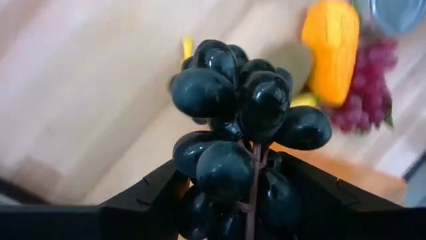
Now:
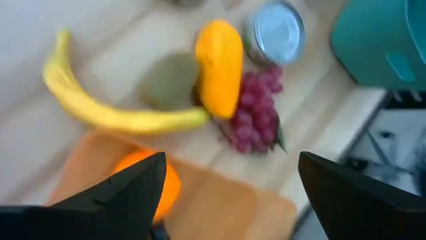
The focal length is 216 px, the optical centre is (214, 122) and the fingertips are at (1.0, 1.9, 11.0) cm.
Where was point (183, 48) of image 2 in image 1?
[287, 33]
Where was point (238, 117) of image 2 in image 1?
[349, 102]
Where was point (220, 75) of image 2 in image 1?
[335, 63]
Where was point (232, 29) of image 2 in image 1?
[349, 7]
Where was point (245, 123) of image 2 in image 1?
[355, 106]
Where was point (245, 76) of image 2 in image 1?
[356, 57]
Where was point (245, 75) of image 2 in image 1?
[356, 57]
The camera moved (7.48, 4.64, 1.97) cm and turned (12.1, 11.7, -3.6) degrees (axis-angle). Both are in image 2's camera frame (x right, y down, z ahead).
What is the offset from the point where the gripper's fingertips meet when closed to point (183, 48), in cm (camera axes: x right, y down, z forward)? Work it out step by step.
Same point in image 1: (287, 33)
Lens distortion: small
Corrected for the turn = (287, 33) rotated by (-12.1, -11.7, 3.6) degrees = (241, 89)
Disparity in x = 241 − 183 = 58 px
Pixels from centre = 241 − 214 = 27 px
Depth = (focal length × move right − pixels from centre × move ahead) ÷ disparity = (216 × 7.48 − 27 × 1.97) ÷ 58 = (1615.68 − 53.19) ÷ 58 = 1562.49 ÷ 58 = 26.9 cm
Right of the camera = (x − centre x) × depth ÷ focal length = (183 − 214) × 26.9 ÷ 216 = -3.9 cm
Down from the camera = (y − centre y) × depth ÷ focal length = (48 − 122) × 26.9 ÷ 216 = -9.2 cm
Offset = (right, down, depth) − fingertips = (-3.9, -9.2, 26.9) − (1.0, 1.9, 11.0) = (-4.9, -11.1, 15.9) cm
If I closed now, would that point be between the fingertips? no
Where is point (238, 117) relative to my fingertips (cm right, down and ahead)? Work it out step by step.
Same point in image 1: (349, 102)
Lens distortion: small
Corrected for the turn = (349, 102) rotated by (-12.1, -11.7, 3.6) degrees = (294, 154)
Disparity in x = 294 − 238 = 56 px
Pixels from centre = 294 − 214 = 80 px
Depth = (focal length × move right − pixels from centre × move ahead) ÷ disparity = (216 × 7.48 − 80 × 1.97) ÷ 56 = (1615.68 − 157.6) ÷ 56 = 1458.08 ÷ 56 = 26.0 cm
Right of the camera = (x − centre x) × depth ÷ focal length = (238 − 214) × 26.0 ÷ 216 = 2.9 cm
Down from the camera = (y − centre y) × depth ÷ focal length = (117 − 122) × 26.0 ÷ 216 = -0.6 cm
Offset = (right, down, depth) − fingertips = (2.9, -0.6, 26.0) − (1.0, 1.9, 11.0) = (1.9, -2.5, 15.0) cm
If I closed now, would that point be between the fingertips? no
